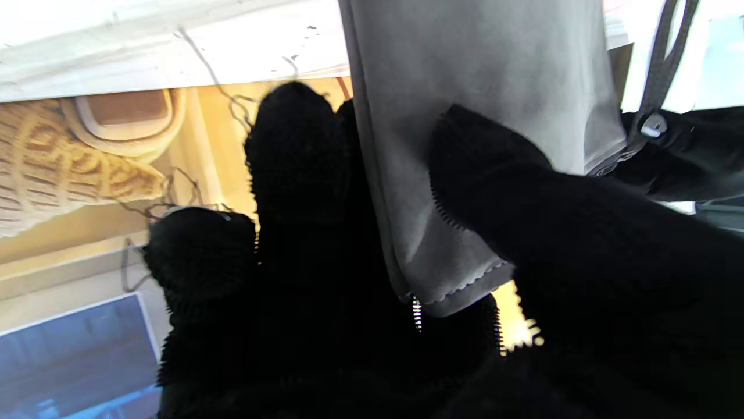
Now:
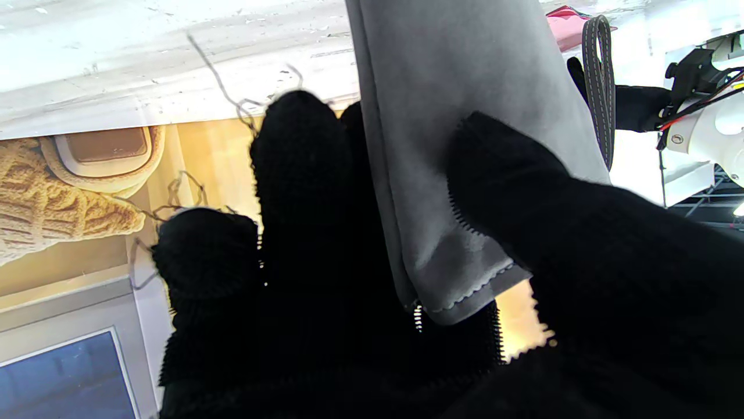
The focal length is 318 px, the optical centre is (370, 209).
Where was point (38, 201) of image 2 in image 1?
[62, 164]
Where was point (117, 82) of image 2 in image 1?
[138, 35]
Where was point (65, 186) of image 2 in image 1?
[88, 149]
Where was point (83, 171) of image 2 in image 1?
[105, 133]
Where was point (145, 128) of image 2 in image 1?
[165, 90]
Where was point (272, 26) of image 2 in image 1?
out of view
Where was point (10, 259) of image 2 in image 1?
[38, 221]
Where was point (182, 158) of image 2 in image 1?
[203, 124]
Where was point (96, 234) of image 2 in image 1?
[120, 198]
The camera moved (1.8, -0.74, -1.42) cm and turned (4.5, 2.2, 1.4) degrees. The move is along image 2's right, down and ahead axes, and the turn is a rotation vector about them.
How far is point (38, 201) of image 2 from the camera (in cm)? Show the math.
Same point in image 1: (62, 164)
Lens distortion: small
With the camera's turn undone = (62, 164) rotated by (-4.5, -2.2, -1.4) degrees = (39, 196)
Shift in y = 196 − 201 = -5 px, too small to triangulate
Estimated depth ≈ 38.7 cm
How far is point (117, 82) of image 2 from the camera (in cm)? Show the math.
Same point in image 1: (138, 35)
Lens distortion: small
With the camera's turn undone = (138, 35) rotated by (-4.5, -2.2, -1.4) degrees = (124, 67)
Shift in y = 67 − 82 = -15 px
Pixels from centre = 67 − 209 = -142 px
Depth = (focal length × move down − pixels from centre × move ahead) / shift = (318 × (-0.74) − (-142) × (-1.42)) / (-15) = (-235.32 − 201.64) / (-15) = -436.96 / (-15) = 29.1 cm
